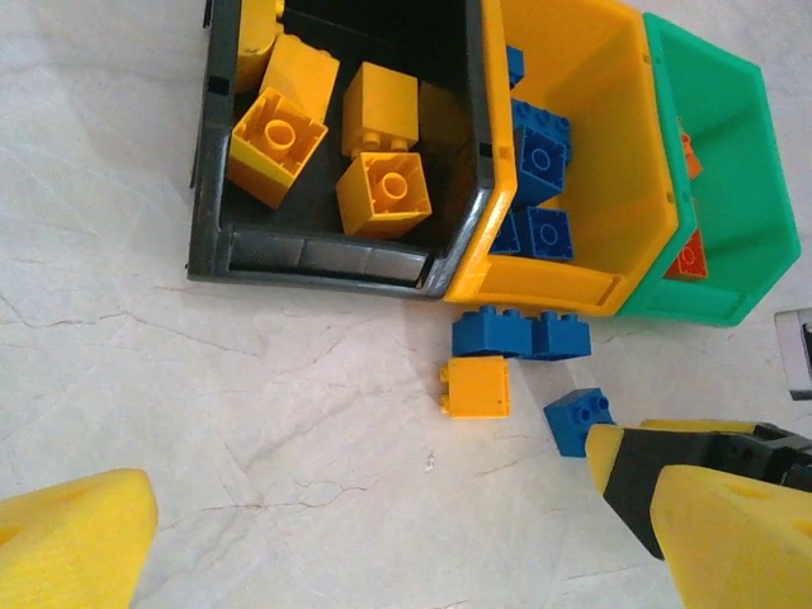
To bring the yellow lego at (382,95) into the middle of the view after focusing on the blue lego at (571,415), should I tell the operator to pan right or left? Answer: Left
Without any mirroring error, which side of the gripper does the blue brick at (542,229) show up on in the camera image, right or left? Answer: Right
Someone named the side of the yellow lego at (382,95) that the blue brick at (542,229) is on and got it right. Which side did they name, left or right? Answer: Right
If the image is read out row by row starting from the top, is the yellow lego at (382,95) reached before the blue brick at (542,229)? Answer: Yes
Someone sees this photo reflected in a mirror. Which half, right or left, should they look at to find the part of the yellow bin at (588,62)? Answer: Left
